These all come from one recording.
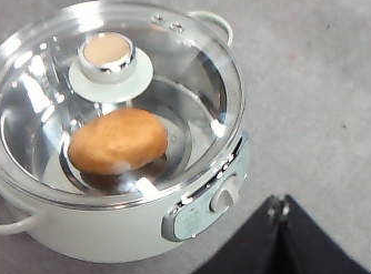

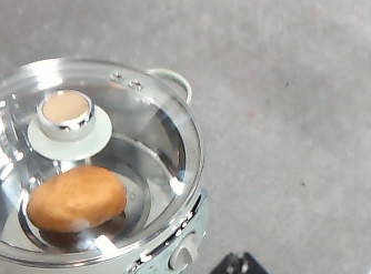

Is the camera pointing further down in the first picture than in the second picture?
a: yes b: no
a
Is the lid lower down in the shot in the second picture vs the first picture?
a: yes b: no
a
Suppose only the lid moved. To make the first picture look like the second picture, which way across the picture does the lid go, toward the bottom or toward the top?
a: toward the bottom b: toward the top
a
